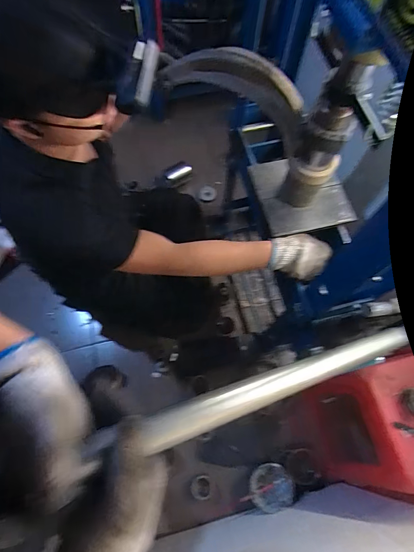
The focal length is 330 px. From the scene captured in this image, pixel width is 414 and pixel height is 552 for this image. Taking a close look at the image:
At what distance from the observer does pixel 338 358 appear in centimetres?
43.6

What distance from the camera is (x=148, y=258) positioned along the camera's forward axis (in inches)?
25.84

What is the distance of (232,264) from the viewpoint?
68.5 cm

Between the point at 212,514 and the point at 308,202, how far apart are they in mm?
945

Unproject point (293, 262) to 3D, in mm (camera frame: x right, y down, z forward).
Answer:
(180, -29, 690)

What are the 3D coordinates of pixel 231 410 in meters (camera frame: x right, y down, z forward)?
(0.024, 0.133, 0.330)

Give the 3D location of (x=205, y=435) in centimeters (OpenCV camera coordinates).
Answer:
(-0.4, 50.1, 104.0)

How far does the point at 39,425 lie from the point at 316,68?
0.87 metres

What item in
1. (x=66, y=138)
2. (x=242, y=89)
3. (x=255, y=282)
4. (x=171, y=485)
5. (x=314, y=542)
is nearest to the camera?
(x=66, y=138)

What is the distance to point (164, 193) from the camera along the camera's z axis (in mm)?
1156

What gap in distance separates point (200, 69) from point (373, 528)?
1.04 m

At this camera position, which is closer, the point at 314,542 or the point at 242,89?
the point at 242,89

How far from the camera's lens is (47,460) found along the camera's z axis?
0.22 metres

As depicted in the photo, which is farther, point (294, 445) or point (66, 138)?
point (294, 445)

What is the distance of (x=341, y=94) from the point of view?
0.51m

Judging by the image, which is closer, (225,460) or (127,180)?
(225,460)

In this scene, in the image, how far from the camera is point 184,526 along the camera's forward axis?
997mm

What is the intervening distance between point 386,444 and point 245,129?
84.0 centimetres

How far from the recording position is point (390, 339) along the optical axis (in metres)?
0.51

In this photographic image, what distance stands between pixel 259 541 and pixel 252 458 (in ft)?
0.74

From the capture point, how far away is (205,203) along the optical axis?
141.6 cm

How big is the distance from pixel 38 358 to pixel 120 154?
1153mm

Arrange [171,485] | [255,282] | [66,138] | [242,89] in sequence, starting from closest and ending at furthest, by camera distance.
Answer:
[66,138]
[242,89]
[171,485]
[255,282]
